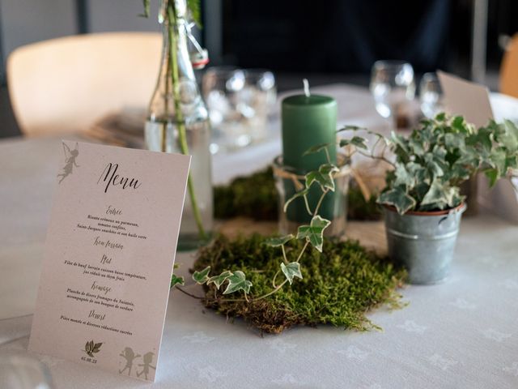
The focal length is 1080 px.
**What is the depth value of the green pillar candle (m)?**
Approx. 1.06 m.

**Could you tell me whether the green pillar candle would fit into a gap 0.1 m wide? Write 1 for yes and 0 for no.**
1

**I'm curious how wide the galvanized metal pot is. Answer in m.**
Approx. 0.08 m.

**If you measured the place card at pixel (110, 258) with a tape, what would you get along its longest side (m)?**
Approx. 0.18 m.

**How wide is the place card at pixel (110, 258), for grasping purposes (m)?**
Approx. 0.10 m.

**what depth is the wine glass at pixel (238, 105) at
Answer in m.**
Approx. 1.53 m.

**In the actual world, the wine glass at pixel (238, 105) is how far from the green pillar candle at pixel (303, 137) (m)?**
Approx. 0.49 m.

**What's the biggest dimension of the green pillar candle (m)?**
Approx. 0.13 m.

